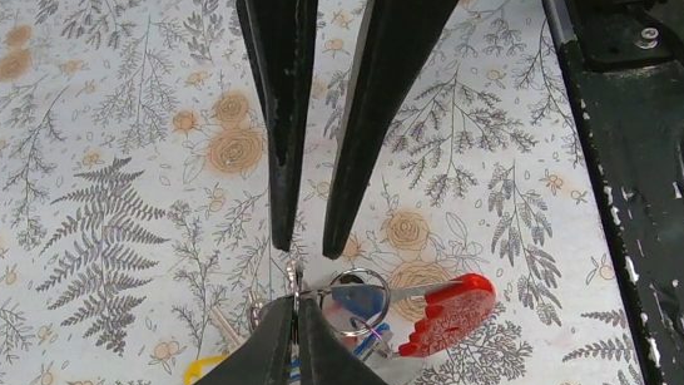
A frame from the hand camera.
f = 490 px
Left of the end effector or right of it, where's the red tag?
right
Distance the end effector must still advance to draw even with the red tag? (in centimetres) Number only.
1.4
